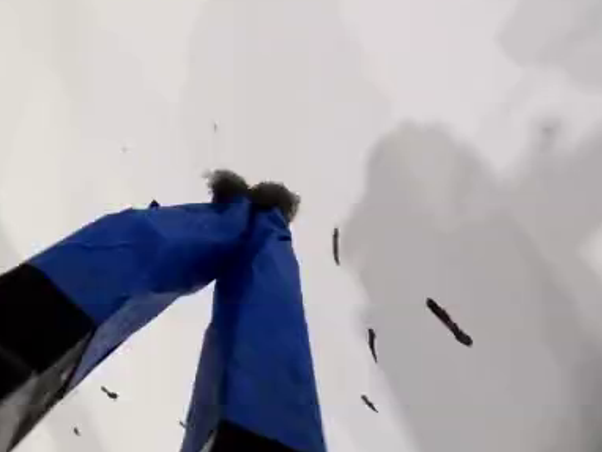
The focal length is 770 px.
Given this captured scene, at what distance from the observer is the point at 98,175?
0.319 m

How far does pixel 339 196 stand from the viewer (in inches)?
9.41

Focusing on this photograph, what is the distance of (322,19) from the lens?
242 millimetres

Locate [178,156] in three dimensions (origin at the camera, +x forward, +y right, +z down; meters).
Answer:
(0.285, -0.045, -0.026)

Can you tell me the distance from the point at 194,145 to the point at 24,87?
0.414 ft

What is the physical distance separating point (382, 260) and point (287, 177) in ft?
0.147

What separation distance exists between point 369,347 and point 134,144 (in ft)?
0.431

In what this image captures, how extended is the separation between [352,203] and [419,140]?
0.095ft

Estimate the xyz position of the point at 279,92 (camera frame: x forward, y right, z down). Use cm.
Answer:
(25.3, -0.7, -4.4)

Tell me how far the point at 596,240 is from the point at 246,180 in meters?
0.115

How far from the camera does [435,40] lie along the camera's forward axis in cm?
21.7

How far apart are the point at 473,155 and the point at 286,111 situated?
6.8 cm

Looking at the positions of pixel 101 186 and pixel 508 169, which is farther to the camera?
pixel 101 186

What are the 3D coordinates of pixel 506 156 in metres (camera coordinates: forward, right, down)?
(0.205, 0.052, -0.018)

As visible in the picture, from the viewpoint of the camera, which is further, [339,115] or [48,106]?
[48,106]

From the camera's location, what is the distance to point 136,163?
30.2 centimetres

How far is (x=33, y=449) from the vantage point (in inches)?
14.03

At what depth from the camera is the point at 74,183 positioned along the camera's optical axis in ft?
1.087

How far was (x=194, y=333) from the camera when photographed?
28.2 cm

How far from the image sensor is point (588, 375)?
19.3 cm

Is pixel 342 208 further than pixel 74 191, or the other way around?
pixel 74 191
